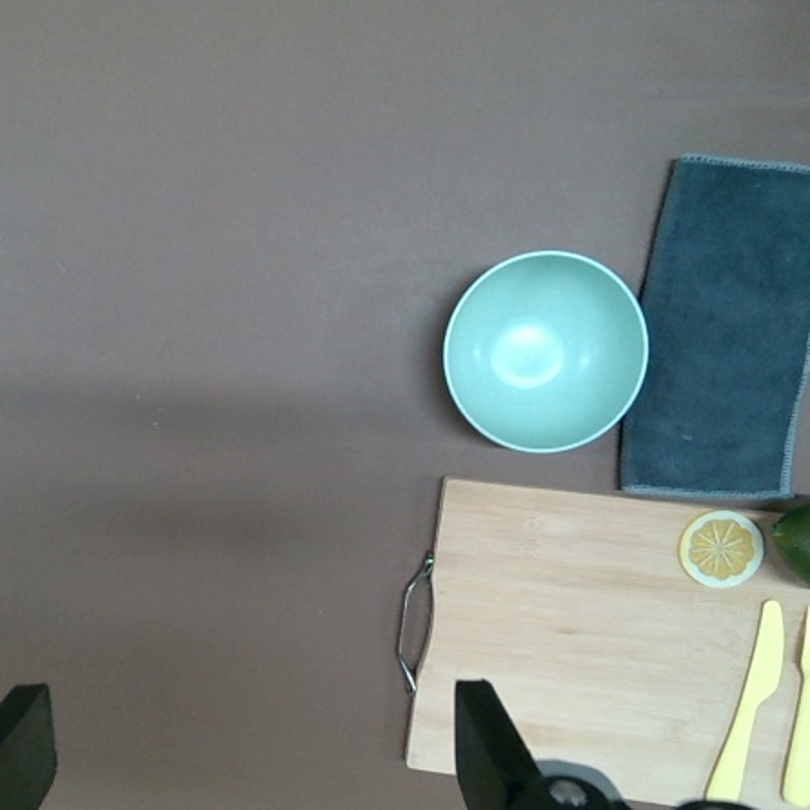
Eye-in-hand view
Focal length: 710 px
the depth at the slice at (720,549)?
Answer:
511 mm
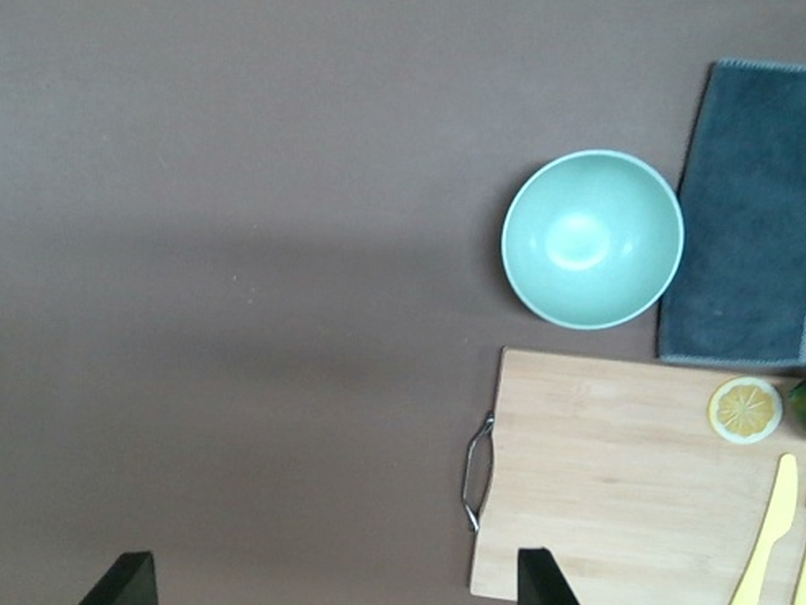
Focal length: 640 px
the depth at the soft dark woven cloth?
Answer:
487 mm
